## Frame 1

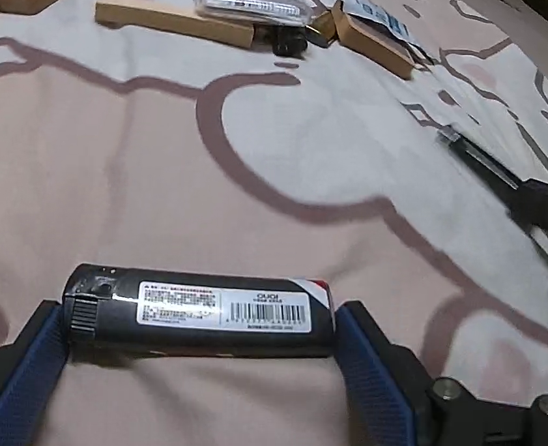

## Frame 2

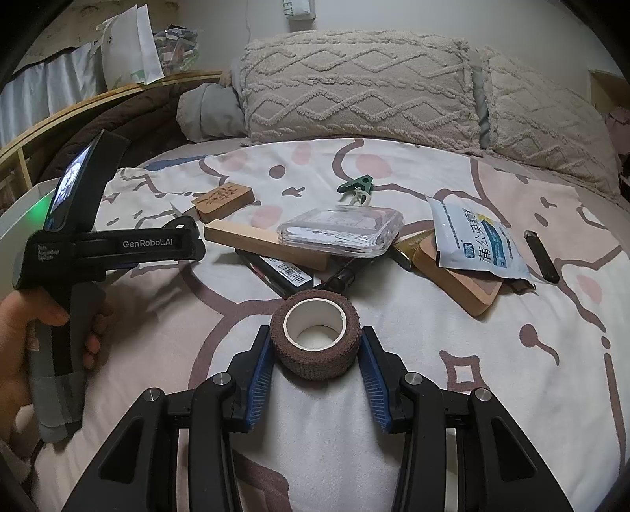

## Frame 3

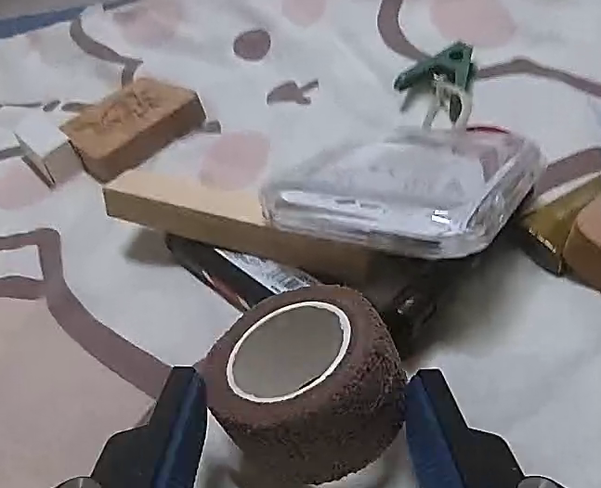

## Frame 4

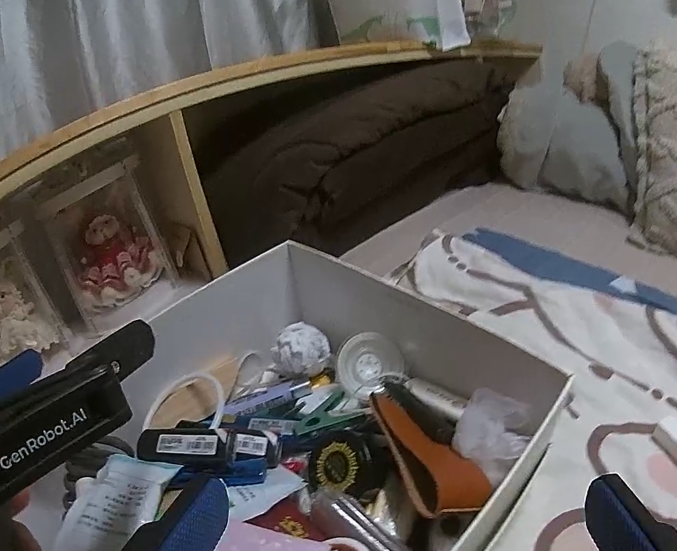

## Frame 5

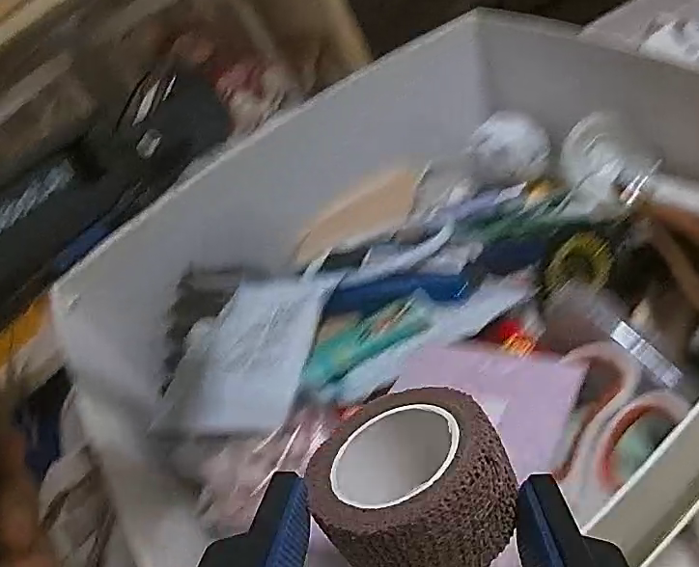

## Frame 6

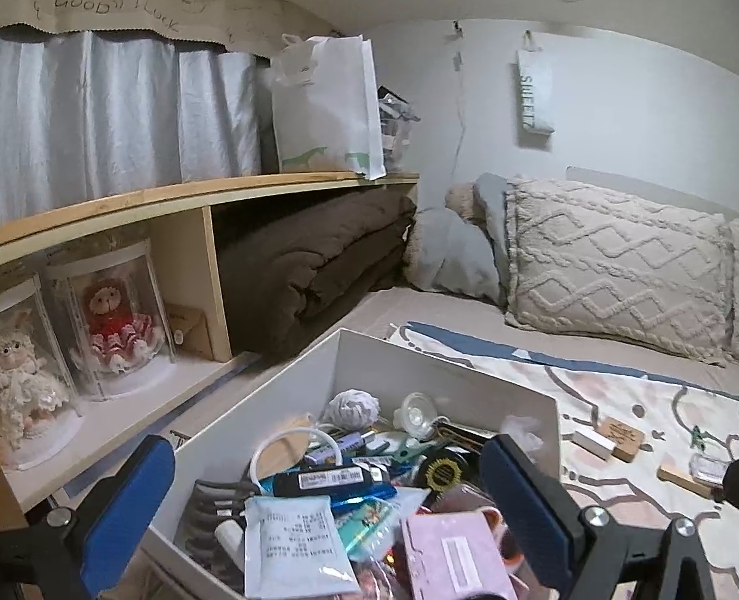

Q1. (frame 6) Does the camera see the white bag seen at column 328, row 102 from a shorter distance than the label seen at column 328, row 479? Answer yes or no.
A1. No

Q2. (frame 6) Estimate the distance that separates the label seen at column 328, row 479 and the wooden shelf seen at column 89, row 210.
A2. 35.9cm

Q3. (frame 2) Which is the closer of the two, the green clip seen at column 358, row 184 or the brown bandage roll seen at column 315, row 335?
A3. The brown bandage roll is closer to the camera.

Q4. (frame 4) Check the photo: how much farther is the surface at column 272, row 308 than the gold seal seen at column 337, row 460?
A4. The surface at column 272, row 308 is farther by 14.9cm.

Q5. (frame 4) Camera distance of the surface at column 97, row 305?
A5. Looks like 54.6cm.

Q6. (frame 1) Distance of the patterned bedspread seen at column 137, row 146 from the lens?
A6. The depth is 15.0cm.

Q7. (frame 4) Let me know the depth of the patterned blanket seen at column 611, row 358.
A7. Maybe 34.2cm.

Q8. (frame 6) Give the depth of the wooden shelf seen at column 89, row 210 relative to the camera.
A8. I'd say 29.8cm.

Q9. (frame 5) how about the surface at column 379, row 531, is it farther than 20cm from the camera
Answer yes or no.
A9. No

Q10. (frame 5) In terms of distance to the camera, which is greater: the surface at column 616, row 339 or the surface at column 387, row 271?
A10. The surface at column 387, row 271 is more distant.

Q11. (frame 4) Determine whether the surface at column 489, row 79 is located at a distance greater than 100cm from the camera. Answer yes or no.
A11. No

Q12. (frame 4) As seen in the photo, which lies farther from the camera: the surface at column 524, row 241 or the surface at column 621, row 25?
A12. The surface at column 621, row 25 is the more distant one.

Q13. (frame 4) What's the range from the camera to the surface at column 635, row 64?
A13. I'd say 56.3cm.

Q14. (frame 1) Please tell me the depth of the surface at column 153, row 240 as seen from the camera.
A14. The camera is 12.7cm from the surface at column 153, row 240.

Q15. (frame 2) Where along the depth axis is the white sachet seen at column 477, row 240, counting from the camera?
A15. Roughly 13.9cm from the viewpoint.

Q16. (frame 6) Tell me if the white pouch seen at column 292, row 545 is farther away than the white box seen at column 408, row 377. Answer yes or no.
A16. No

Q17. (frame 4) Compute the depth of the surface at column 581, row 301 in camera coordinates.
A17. That's 41.0cm.

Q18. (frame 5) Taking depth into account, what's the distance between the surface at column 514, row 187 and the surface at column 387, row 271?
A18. About 11.1cm.

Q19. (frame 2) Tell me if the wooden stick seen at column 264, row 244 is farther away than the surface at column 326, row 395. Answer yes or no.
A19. Yes

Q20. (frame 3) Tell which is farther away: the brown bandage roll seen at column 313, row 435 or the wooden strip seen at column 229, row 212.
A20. Farther: the wooden strip

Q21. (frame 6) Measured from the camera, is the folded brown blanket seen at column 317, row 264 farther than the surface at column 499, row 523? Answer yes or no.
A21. Yes

